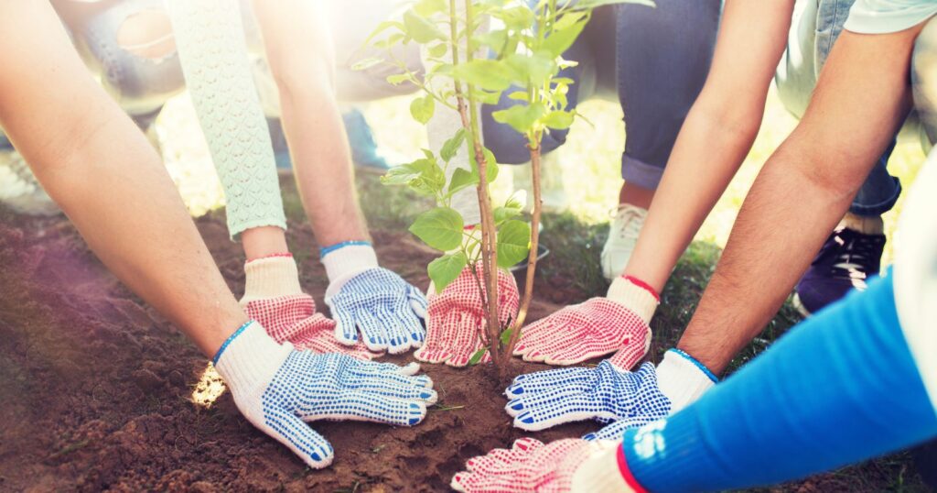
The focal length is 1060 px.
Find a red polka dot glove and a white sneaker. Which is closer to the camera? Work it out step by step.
Red polka dot glove: at (546, 468), depth ≈ 101.1 cm
White sneaker: at (621, 239), depth ≈ 158.7 cm
Comparison: 101.1 < 158.7
Closer to the camera: red polka dot glove
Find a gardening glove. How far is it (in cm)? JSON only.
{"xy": [316, 390], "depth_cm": 112.7}
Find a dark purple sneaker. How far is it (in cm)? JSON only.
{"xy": [838, 268], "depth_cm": 148.2}
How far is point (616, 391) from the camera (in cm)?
114.4
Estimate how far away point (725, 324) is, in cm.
115.9
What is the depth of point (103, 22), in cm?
170.4
